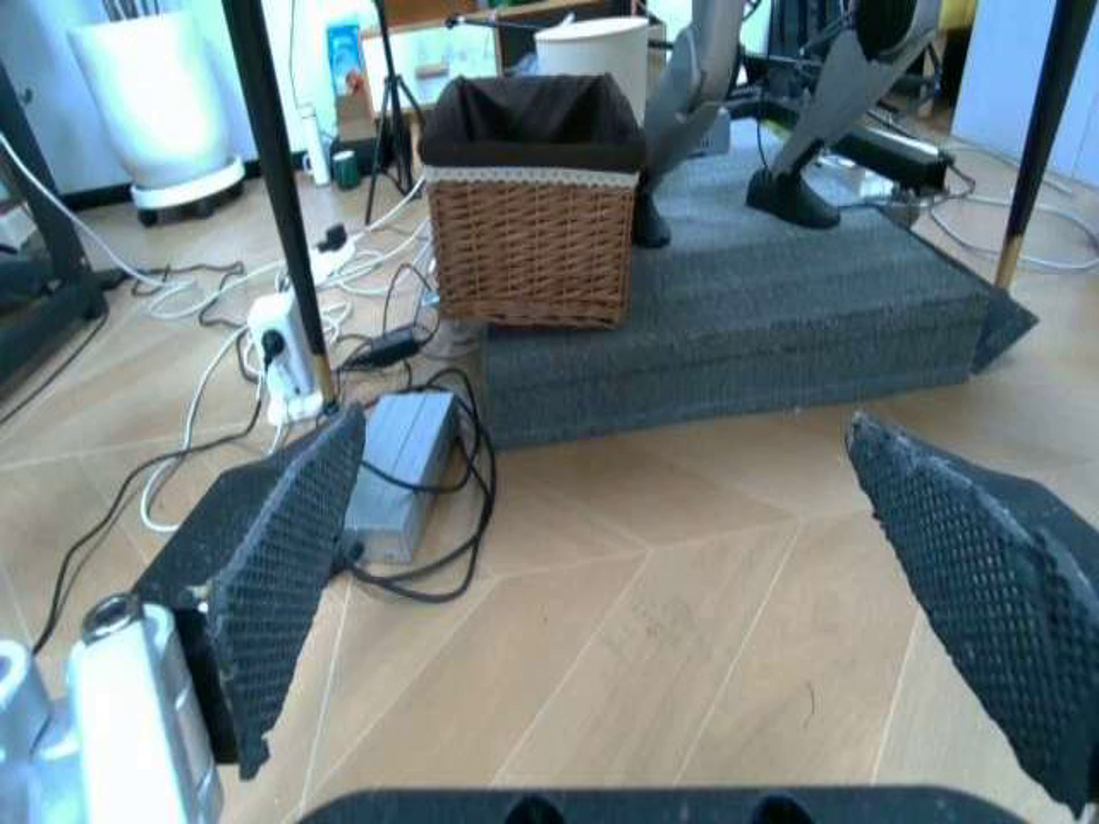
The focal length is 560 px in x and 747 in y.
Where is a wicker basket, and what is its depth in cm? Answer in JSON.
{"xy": [533, 241], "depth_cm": 82.4}
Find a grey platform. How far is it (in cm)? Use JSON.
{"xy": [761, 313], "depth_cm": 87.2}
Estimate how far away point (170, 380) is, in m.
1.200
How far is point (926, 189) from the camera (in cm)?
114.5
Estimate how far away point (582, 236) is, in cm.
82.3
